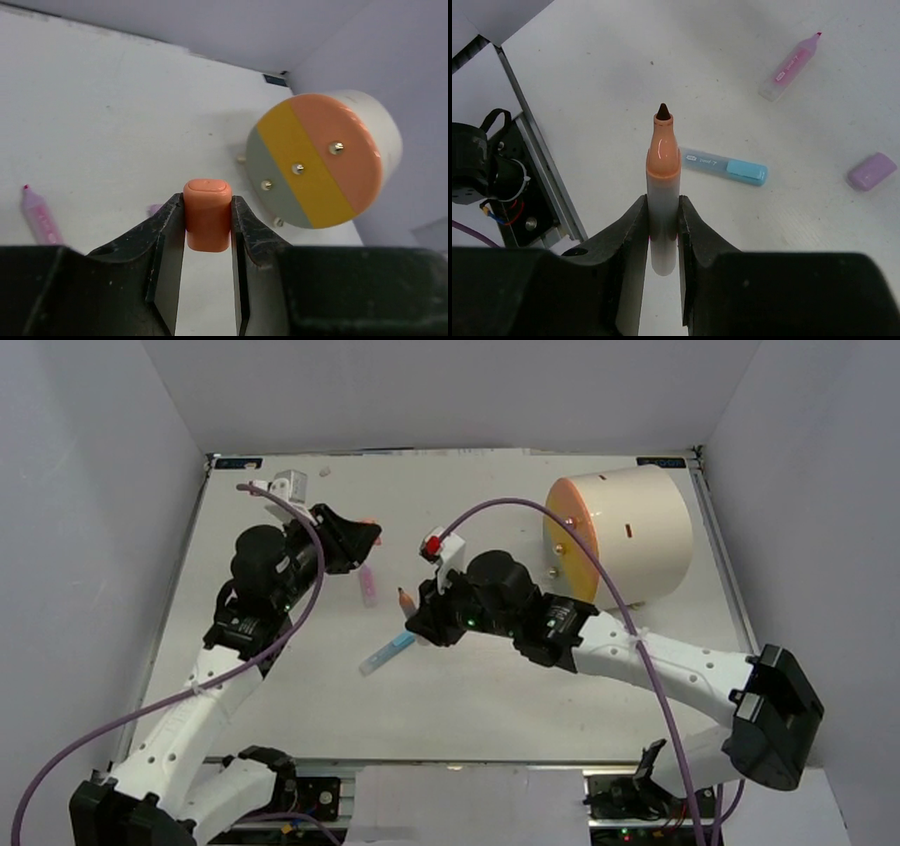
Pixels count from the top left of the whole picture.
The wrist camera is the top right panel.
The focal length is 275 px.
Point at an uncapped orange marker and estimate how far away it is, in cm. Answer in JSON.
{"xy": [662, 184], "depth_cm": 11.3}
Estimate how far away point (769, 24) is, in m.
0.365
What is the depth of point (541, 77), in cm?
46.5
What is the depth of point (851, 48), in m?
0.327
